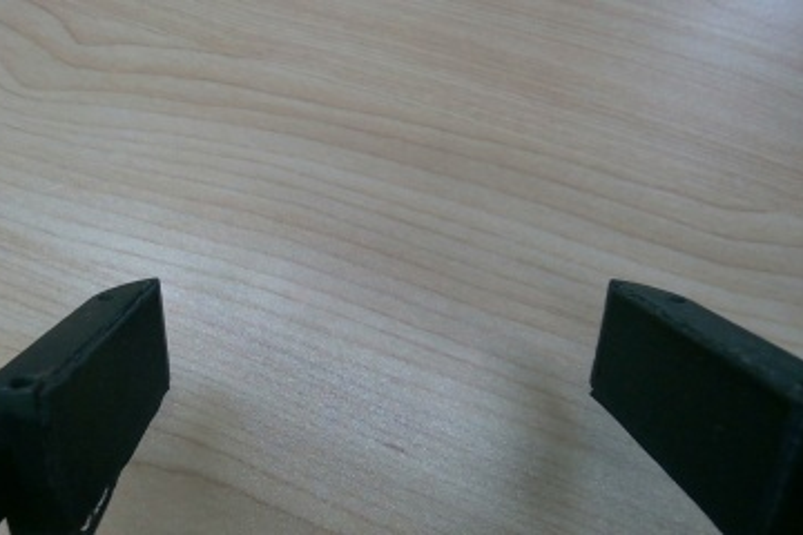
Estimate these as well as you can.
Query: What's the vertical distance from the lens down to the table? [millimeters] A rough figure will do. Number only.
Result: 114
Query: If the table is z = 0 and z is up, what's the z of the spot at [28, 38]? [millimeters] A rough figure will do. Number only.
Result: 0
